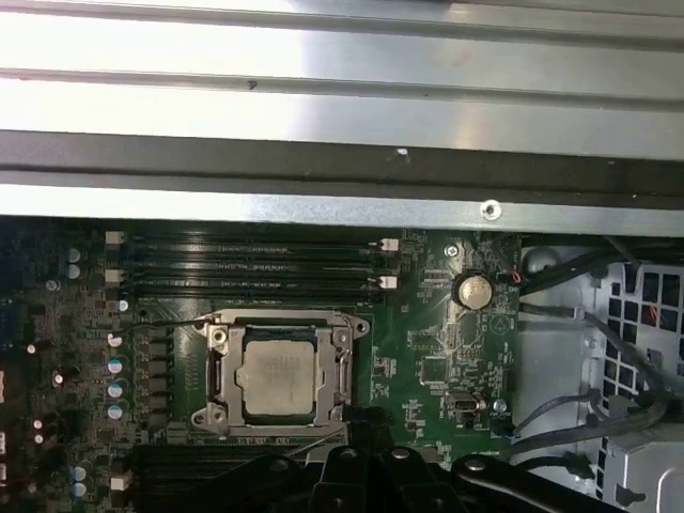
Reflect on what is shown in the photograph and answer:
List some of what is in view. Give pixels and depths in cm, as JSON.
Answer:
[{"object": "socket", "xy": [219, 369], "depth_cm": 24.5}, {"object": "cpu", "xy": [279, 372], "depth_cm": 24.5}, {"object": "motherboard", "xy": [429, 343], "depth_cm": 25.8}]

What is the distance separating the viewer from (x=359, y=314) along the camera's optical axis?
0.255 m

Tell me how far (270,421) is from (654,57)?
1.120ft

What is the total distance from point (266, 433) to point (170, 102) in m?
0.212

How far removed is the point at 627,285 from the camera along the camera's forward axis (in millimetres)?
255

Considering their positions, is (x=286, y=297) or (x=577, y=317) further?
(x=577, y=317)

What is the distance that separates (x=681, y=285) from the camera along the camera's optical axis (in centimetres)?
21.9

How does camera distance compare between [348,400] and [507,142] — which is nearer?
[348,400]

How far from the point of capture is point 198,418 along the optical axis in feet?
0.821

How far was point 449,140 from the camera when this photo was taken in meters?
0.274

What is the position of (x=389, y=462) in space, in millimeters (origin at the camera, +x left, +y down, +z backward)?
(-13, 53, -113)

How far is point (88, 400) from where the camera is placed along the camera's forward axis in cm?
24.6

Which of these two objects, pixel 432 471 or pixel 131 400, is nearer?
pixel 432 471

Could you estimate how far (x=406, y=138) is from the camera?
10.74 inches

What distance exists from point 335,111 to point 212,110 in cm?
7.7

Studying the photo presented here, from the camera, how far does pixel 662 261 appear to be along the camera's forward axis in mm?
241

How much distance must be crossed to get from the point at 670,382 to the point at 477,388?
100mm

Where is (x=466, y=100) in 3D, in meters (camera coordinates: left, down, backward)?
(-0.082, -0.105, -0.274)
